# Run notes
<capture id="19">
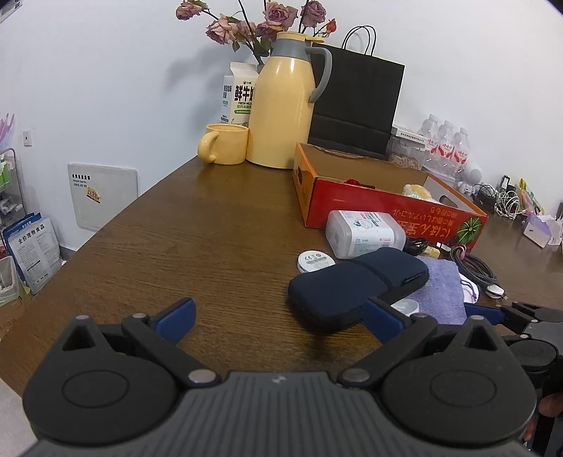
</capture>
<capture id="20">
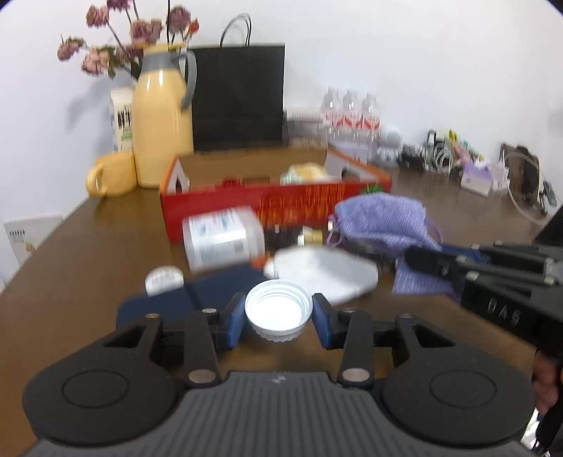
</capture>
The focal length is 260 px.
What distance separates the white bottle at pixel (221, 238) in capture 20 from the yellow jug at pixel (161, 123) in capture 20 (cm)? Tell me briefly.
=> Close to 35.3 centimeters.
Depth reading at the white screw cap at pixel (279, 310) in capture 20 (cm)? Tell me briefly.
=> 13.8 centimeters.
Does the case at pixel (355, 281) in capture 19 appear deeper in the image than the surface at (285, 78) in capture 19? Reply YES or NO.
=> NO.
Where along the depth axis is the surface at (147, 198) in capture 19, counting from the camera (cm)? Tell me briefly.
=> Estimated at 36.2 centimeters.
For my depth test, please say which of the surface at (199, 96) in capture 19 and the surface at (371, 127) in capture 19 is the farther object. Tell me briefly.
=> Farther: the surface at (199, 96) in capture 19
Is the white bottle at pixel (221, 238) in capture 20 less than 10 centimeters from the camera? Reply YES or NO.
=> NO.
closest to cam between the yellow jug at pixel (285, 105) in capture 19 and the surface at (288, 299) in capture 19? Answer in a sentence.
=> The surface at (288, 299) in capture 19 is closer to the camera.
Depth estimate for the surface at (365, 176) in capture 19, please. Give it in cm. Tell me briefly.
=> Around 55.0 centimeters.
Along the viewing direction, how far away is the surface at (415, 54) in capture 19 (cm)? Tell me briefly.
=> Approximately 58.9 centimeters.
